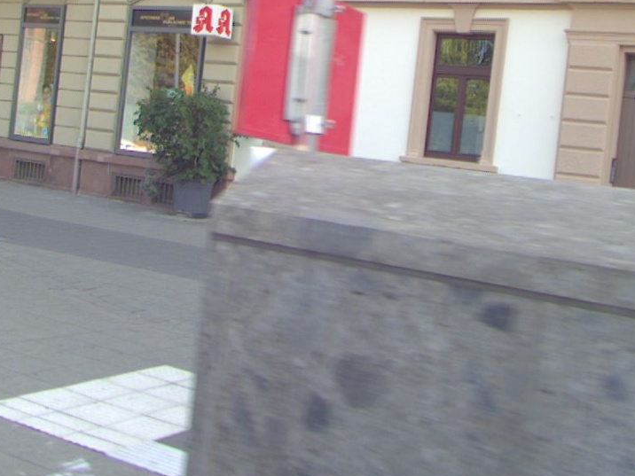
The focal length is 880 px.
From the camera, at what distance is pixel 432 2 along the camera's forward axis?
13253mm

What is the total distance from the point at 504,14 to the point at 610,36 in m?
1.64

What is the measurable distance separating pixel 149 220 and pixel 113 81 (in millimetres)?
3743

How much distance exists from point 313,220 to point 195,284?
24.0 feet

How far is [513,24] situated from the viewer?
12824mm

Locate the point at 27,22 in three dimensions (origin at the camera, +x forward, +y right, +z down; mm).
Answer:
(17610, -5972, -4268)

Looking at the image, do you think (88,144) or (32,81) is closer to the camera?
(88,144)

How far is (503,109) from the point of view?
13.0 meters

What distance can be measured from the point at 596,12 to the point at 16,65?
1174 cm

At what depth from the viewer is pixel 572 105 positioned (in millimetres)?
12259

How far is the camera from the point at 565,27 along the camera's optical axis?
41.0 ft

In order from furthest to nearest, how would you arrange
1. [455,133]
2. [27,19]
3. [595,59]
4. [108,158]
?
[27,19]
[108,158]
[455,133]
[595,59]

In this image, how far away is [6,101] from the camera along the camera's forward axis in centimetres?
1812

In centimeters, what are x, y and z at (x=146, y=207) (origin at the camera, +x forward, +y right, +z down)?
(1601, -315, -53)

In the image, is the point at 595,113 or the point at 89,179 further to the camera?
the point at 89,179

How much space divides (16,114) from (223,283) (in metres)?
10.6

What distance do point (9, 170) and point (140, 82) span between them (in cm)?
365

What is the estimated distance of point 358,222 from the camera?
5.11 ft

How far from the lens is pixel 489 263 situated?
1299 centimetres

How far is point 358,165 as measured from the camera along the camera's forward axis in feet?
6.81

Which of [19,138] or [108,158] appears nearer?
[108,158]

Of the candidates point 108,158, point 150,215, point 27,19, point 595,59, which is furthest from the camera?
point 27,19

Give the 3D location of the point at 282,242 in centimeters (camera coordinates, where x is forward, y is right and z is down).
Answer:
(1314, -54, 6)
